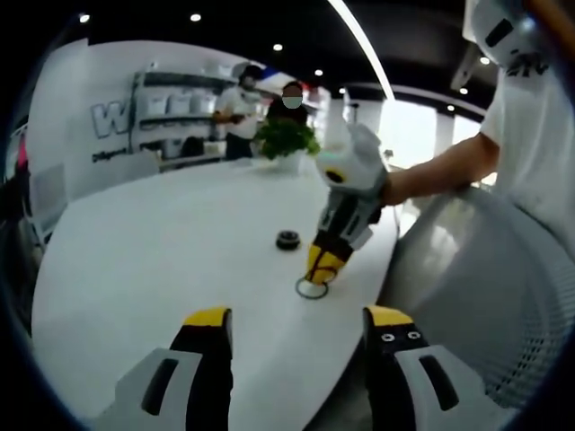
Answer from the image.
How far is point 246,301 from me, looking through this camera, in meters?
0.217 meters
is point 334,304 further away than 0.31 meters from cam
no
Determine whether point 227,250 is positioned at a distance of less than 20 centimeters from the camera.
no
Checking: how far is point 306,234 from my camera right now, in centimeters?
38.9 centimeters
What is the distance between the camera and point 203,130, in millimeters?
2438 millimeters
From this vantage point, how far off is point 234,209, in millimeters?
479 millimeters
